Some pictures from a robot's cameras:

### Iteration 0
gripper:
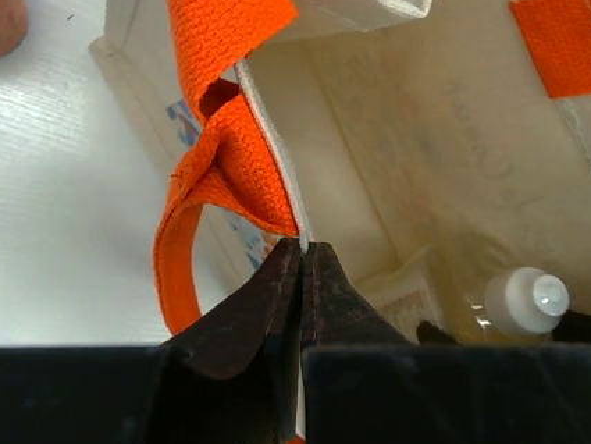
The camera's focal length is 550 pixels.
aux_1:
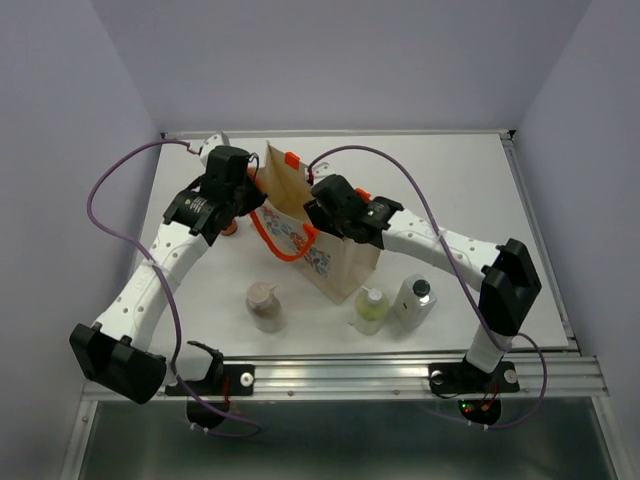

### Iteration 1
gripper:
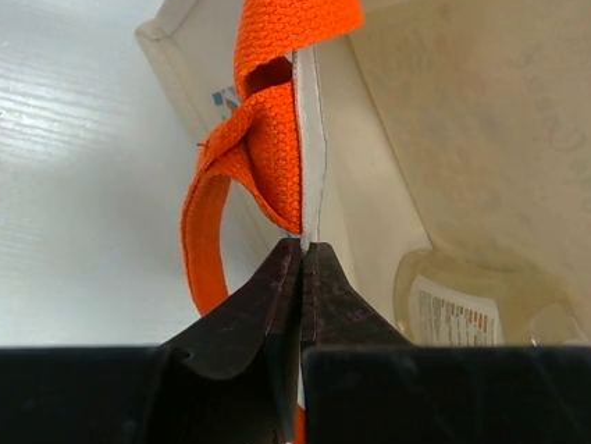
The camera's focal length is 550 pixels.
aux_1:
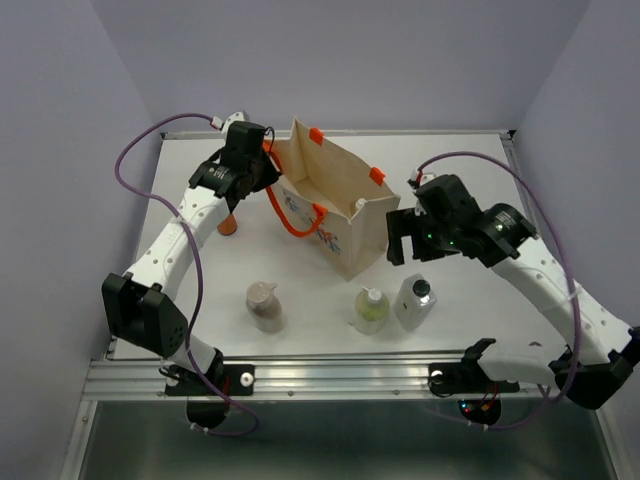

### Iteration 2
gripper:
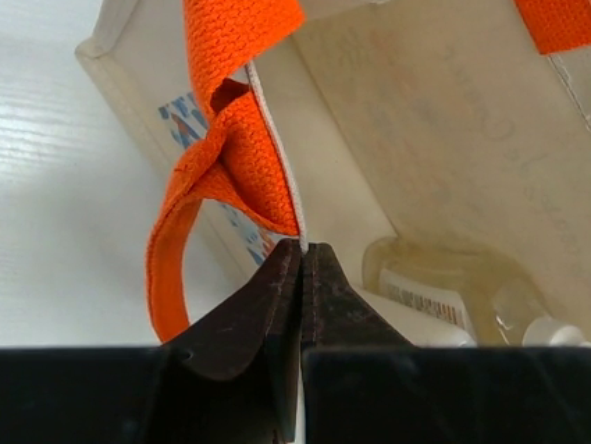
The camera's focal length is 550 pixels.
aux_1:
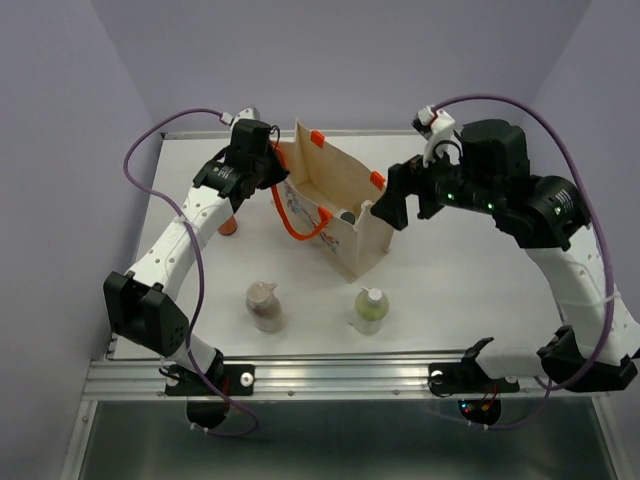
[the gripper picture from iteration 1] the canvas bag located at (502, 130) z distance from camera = 26.3cm
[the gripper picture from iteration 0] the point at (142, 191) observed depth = 37.2cm
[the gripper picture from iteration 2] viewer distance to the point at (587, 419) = 3.1cm
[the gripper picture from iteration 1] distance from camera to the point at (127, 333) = 36.6cm
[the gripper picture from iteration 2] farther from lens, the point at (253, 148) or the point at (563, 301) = the point at (563, 301)
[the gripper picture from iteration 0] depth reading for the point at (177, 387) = 4.2cm
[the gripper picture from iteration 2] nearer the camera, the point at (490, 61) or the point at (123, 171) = the point at (490, 61)
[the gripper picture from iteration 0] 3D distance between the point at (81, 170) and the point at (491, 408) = 36.0cm
